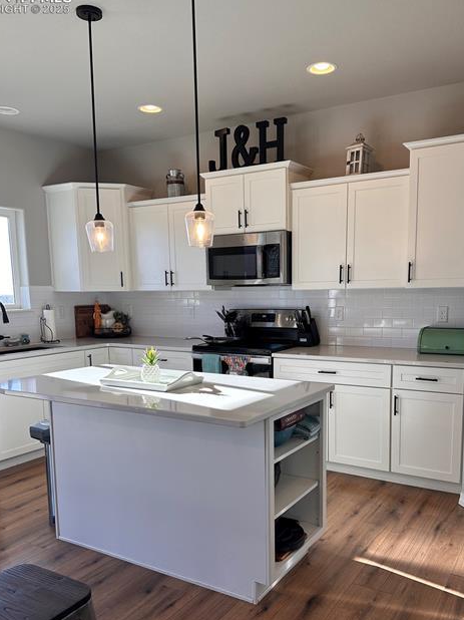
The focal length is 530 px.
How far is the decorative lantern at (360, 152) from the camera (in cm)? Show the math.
Endpoints: (359, 133), (359, 174)
Real span ≈ 30.4 cm
Span in the image = 174 - 133 = 41 px
Depth = focal length · real span / span in the image = 530 · 30.4 / 41 = 393.0 cm
